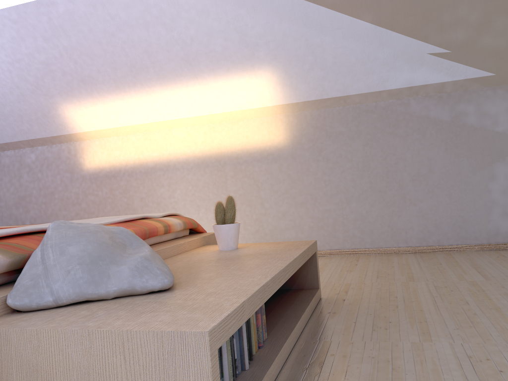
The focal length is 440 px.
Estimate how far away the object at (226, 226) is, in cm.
225.5
